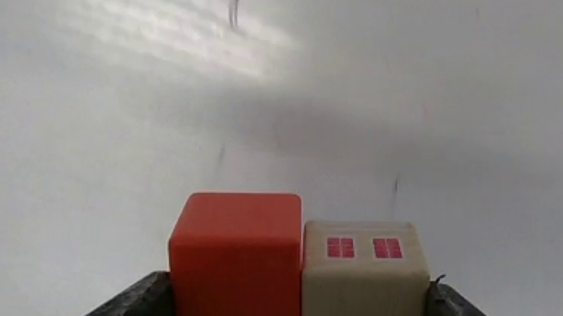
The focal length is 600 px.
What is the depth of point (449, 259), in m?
0.227
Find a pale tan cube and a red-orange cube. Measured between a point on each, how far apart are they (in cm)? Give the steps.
Pale tan cube: pixel (362, 297), depth ≈ 13.9 cm
Red-orange cube: pixel (235, 243), depth ≈ 13.4 cm
Gap in the image plane ≈ 3.1 cm
Depth gap = 13.9 - 13.4 = 0.5 cm
Total distance = sqrt(gap in the image plane^2 + depth gap^2) = sqrt(3.1^2 + 0.5^2) = 3.1 cm
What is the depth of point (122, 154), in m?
0.215
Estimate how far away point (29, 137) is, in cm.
21.3
